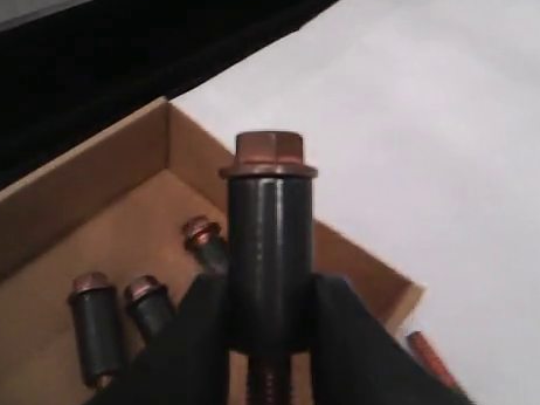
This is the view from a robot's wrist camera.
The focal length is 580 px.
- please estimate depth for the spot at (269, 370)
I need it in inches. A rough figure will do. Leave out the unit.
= 4
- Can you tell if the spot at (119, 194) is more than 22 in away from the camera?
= no
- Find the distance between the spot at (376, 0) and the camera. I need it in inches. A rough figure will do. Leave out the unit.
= 15
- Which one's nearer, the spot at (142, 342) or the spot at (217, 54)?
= spot at (142, 342)
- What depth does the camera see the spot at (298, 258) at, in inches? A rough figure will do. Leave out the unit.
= 4
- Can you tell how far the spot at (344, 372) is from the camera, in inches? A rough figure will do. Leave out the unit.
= 3
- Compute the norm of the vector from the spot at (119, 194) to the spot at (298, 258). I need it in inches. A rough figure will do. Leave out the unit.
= 6
